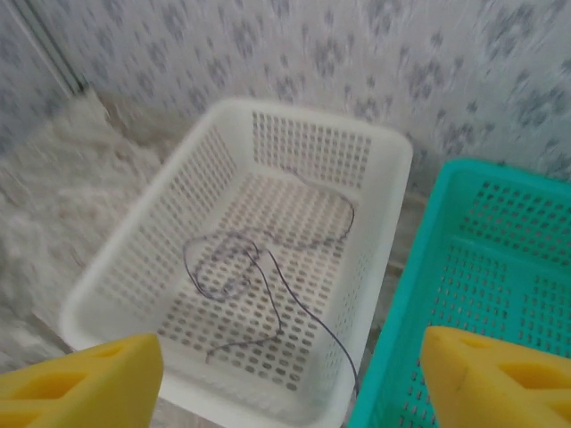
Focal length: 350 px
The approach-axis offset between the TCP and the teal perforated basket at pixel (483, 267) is 28 cm.
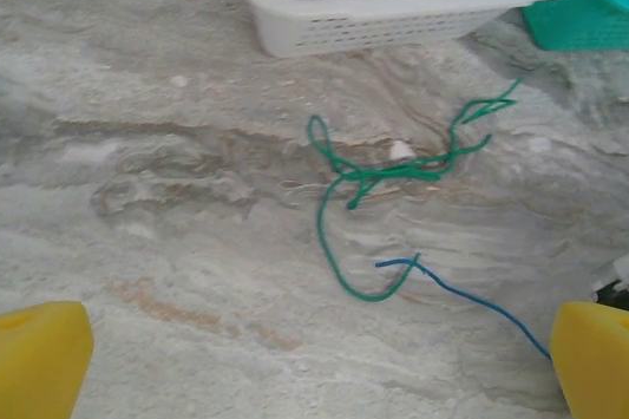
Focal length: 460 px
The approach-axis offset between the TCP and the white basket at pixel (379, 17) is 22 cm.
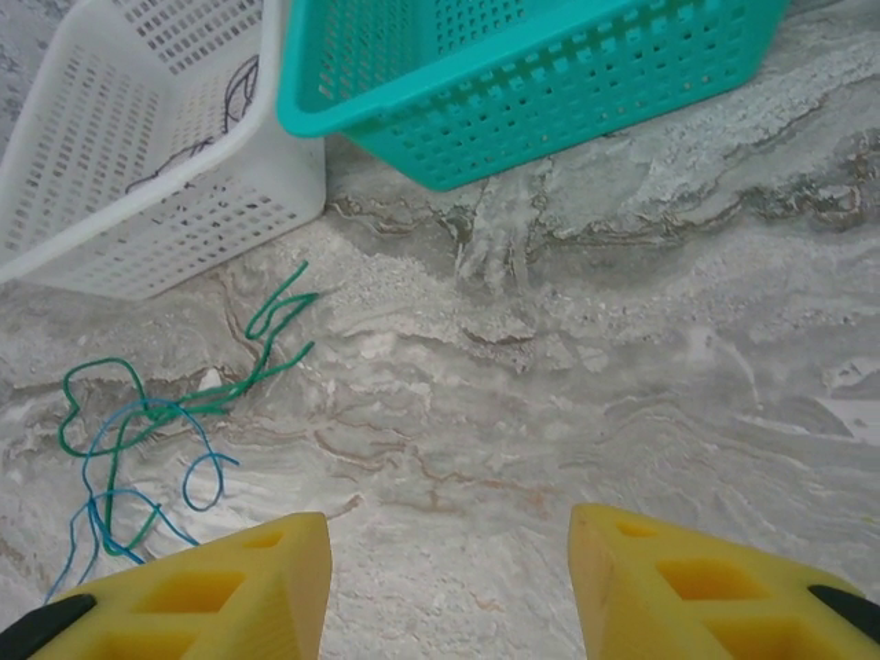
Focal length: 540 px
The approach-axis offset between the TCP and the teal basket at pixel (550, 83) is 20 cm.
